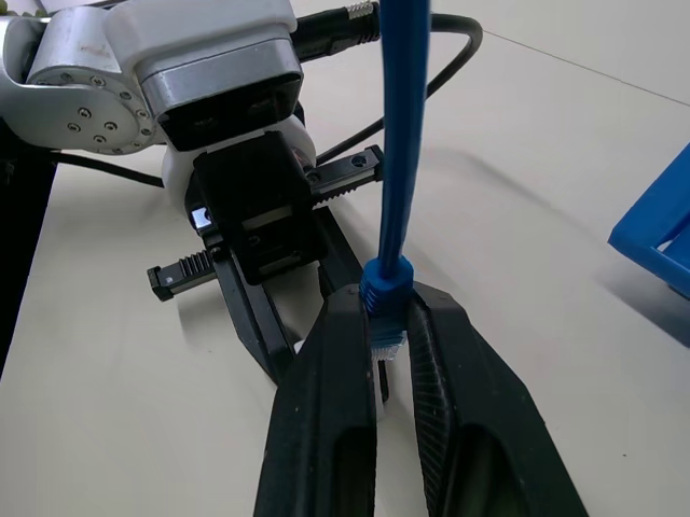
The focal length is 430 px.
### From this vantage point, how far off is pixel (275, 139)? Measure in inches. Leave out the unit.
6

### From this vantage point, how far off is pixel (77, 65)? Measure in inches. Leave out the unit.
7

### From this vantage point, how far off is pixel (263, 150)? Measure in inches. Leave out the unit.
6

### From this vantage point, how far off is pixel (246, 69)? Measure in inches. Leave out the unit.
4

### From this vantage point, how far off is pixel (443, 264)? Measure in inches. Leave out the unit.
8

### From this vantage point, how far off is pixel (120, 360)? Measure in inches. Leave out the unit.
7

